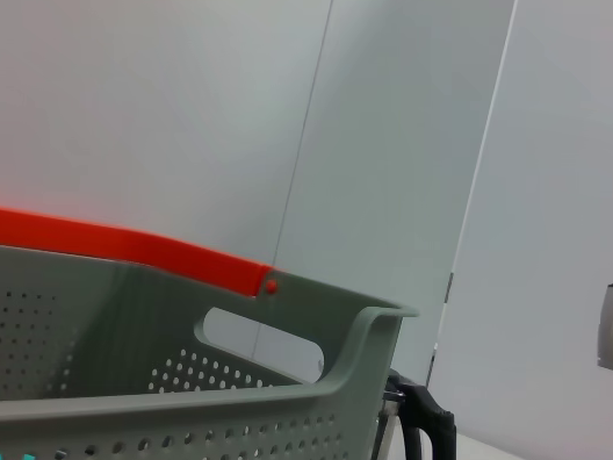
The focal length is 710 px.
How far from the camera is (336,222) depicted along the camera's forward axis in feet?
2.445

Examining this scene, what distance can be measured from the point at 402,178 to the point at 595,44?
321 mm

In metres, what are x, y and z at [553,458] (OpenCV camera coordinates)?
(0.305, 0.283, 0.886)

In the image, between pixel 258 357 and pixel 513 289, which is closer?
pixel 258 357

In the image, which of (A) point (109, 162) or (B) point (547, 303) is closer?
(A) point (109, 162)

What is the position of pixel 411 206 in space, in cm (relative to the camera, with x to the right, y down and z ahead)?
(12.8, -2.9, 86.2)

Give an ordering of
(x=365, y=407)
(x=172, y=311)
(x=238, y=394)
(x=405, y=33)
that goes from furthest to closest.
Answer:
(x=405, y=33) → (x=172, y=311) → (x=365, y=407) → (x=238, y=394)

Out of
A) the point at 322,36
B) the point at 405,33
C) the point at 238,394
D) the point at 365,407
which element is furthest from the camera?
the point at 405,33

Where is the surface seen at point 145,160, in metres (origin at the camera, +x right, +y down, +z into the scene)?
(-0.122, -0.052, 0.535)

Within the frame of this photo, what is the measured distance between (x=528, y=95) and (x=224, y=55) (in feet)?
1.723

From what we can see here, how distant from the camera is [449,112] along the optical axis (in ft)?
2.916

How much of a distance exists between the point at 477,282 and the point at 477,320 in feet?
0.164

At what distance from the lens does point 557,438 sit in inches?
34.85

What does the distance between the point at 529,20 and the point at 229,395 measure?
2.793 feet

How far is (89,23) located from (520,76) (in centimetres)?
65.4

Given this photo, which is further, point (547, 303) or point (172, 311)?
point (547, 303)

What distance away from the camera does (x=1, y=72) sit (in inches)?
17.26

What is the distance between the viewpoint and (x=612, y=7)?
0.910 m

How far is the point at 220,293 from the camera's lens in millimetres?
484

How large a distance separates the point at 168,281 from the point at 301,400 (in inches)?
9.09

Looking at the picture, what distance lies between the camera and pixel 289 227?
27.00 inches

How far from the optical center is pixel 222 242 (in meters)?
0.616

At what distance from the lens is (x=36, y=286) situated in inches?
18.38
